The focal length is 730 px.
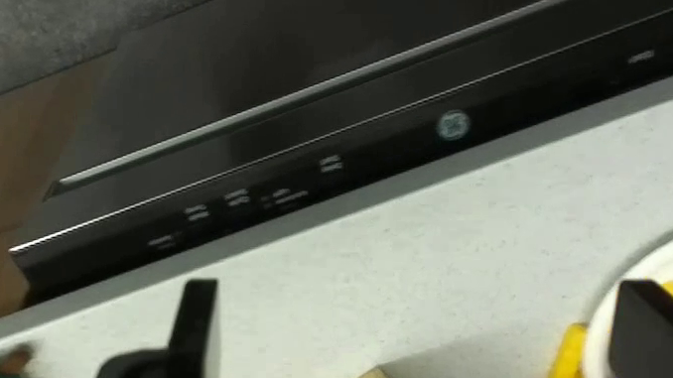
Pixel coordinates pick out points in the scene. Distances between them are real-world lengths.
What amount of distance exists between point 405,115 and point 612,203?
0.457 ft

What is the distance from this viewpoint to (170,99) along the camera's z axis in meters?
0.699

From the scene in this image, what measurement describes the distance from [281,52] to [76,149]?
21.9 cm

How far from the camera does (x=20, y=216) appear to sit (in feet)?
2.105

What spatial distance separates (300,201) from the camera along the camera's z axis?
49.4 centimetres

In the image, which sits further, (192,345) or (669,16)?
(669,16)

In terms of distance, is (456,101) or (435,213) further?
(456,101)

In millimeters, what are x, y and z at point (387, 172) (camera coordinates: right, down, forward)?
(34, -11, 496)

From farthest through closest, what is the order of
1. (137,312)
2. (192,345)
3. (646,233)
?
(646,233)
(137,312)
(192,345)

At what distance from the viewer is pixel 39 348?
44.9 cm

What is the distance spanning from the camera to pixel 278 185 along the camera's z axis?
490 mm

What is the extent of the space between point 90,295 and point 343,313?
0.163 m

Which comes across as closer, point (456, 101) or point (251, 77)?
point (456, 101)

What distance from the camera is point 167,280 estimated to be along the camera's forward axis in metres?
0.441

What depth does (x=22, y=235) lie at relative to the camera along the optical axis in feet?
1.634

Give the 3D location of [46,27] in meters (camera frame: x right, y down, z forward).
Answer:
(-0.496, -0.277, 1.214)

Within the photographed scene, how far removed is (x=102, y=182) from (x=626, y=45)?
0.379 metres

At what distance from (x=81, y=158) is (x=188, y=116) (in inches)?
3.94

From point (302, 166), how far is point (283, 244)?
0.067 meters

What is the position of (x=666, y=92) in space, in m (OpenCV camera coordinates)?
(0.195, -0.057, 0.456)

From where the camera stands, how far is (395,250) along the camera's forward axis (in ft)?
1.499

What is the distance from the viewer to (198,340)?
12.7 centimetres

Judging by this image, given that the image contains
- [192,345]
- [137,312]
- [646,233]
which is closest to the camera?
[192,345]
